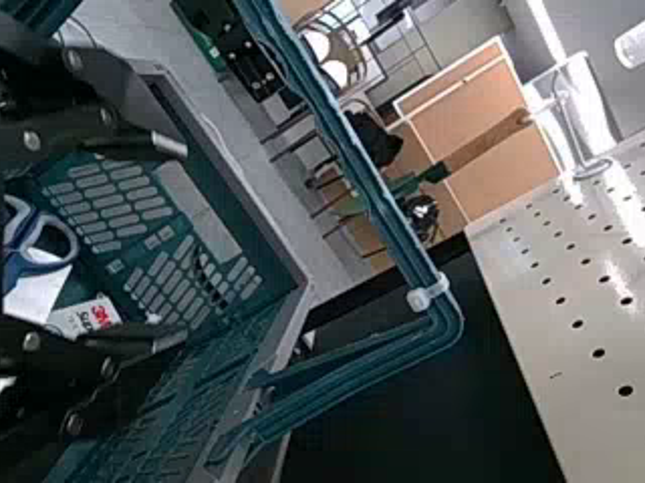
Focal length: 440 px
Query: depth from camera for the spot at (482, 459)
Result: 240 mm.
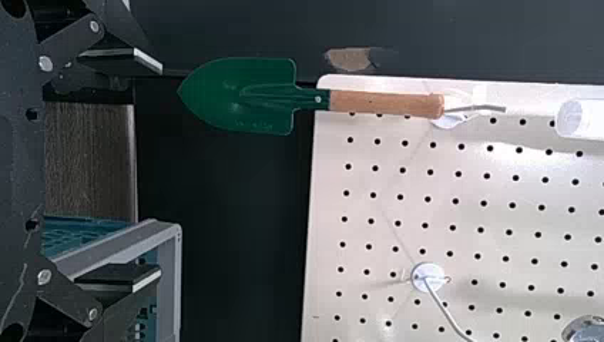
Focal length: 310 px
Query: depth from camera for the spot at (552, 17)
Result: 345 mm.
